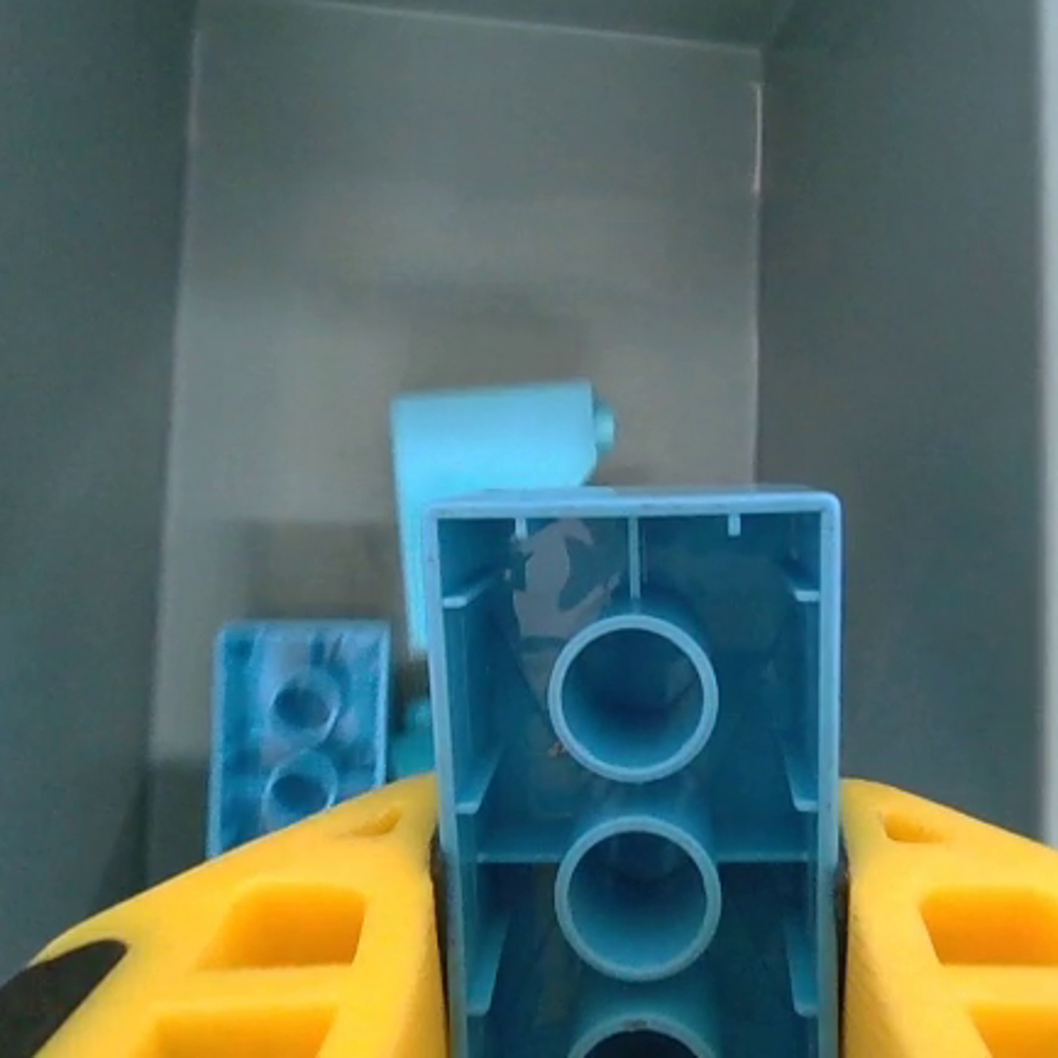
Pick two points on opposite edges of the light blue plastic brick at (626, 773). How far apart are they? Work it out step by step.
Real size ≈ 3.1 cm
Edges: (438, 773), (836, 773)
Size in the image = 836 - 438 = 398 px
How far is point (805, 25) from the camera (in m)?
0.20
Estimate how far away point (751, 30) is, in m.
0.22
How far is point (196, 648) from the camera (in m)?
0.20
